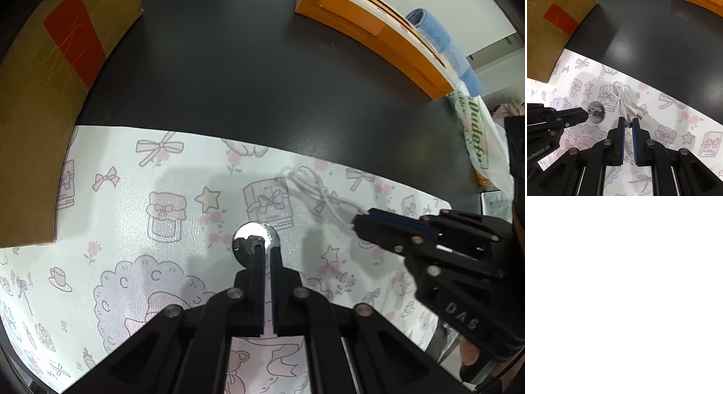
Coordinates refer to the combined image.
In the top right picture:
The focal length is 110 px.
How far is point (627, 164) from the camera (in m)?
0.152
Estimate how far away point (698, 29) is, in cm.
15.0
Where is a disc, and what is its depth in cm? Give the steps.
Position in the image: (598, 112)
Endpoints: (594, 101), (598, 123)
Span in pixels = √((598 - 594)² + (123 - 101)²) = 22 px
Physical span ≈ 3.9 cm
Distance from the camera = focal length × physical span / span in pixels = 110 × 3.9 / 22 = 19.5 cm
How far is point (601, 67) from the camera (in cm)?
19.5
